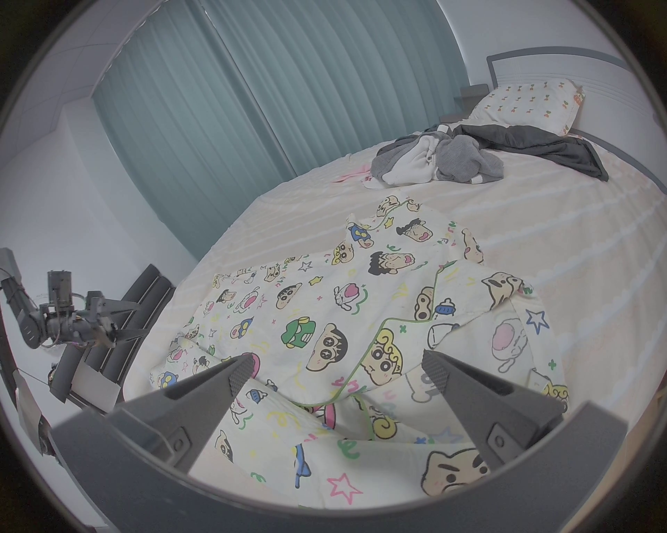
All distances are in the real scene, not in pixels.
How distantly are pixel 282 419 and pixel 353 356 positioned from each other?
8.6cm

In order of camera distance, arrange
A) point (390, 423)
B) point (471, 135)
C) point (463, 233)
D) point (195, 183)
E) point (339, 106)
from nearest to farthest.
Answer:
point (390, 423)
point (463, 233)
point (471, 135)
point (339, 106)
point (195, 183)

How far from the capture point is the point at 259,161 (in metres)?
1.310

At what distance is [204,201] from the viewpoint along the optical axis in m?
1.508

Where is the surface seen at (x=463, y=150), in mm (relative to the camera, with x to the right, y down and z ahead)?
(267, -239, 279)

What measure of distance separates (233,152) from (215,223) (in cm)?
78.7

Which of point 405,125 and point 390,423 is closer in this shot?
point 390,423

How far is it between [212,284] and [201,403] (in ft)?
1.573

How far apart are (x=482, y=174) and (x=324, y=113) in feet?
4.264

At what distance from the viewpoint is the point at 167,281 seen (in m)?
1.543

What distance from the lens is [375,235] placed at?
28.9 centimetres

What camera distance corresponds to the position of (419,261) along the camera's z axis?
8.25 inches

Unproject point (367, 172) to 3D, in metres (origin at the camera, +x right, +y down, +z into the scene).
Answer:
(0.119, -0.326, 0.577)

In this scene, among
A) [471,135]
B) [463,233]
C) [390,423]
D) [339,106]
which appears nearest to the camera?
[390,423]

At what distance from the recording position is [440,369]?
0.241 feet

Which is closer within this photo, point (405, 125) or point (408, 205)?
point (408, 205)

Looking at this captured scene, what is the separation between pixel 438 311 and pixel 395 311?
0.134 feet

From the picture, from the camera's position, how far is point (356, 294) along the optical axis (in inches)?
8.29

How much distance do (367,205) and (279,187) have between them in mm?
989

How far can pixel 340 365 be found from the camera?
15.6cm

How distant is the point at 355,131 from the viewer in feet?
3.840

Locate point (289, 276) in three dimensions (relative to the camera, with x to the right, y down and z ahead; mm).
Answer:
(-80, 18, 320)

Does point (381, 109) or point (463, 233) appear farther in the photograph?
point (381, 109)
